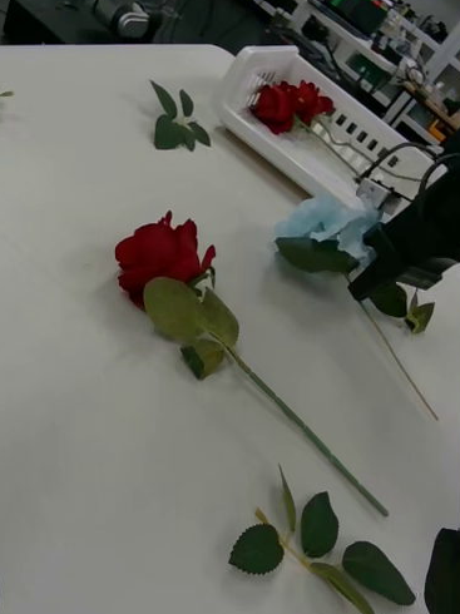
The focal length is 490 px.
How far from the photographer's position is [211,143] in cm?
72.5

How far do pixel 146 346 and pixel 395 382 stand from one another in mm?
303

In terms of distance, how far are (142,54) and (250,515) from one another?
777mm

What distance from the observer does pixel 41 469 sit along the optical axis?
28.6cm

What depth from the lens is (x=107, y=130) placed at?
591mm

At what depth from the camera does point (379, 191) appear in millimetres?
552

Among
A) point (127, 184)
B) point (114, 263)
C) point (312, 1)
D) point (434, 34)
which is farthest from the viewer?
point (434, 34)

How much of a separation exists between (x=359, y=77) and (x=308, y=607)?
16.128 feet

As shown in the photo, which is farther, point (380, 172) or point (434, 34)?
point (434, 34)

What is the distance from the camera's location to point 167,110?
27.11 inches

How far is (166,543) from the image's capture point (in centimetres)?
29.7

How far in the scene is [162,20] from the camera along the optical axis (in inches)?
101.27

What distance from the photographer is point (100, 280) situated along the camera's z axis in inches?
16.39

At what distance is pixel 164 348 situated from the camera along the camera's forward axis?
0.403 meters

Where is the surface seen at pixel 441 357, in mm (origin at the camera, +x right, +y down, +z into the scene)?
(278, 67, 655)

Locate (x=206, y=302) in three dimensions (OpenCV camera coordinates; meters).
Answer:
(-0.020, -0.004, 0.418)

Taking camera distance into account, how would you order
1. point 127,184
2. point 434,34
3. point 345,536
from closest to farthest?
point 345,536, point 127,184, point 434,34

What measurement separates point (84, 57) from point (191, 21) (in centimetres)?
376.2

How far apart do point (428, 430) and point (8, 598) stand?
1.408 ft

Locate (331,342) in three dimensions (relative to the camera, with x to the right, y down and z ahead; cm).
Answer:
(11.0, 3.9, 54.0)

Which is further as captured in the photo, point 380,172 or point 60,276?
point 380,172

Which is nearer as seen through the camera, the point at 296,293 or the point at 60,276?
the point at 60,276

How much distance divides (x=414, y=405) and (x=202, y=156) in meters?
0.423
